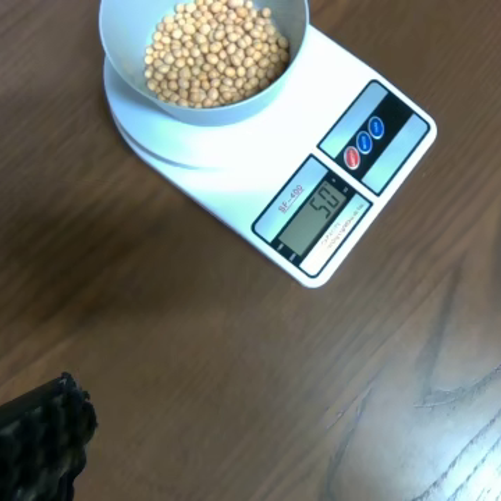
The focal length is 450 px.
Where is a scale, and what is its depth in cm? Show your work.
Position in the image: (294, 173)
Edges: (194, 199), (322, 34)
Size in the image = √((322 - 194)² + (199 - 34)²) = 209 px
Actual size ≈ 15.2 cm
Distance = focal length · actual size / size in the image = 450 · 15.2 / 209 = 32.7 cm
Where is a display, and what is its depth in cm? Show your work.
Position in the image: (324, 202)
Edges: (290, 247), (336, 188)
Size in the image = √((336 - 290)² + (247 - 188)²) = 75 px
Actual size ≈ 5.2 cm
Distance = focal length · actual size / size in the image = 450 · 5.2 / 75 = 31.2 cm
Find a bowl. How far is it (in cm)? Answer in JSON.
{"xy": [124, 27], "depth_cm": 26.9}
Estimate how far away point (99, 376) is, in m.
0.297
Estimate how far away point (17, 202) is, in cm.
31.8
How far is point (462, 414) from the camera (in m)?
0.302
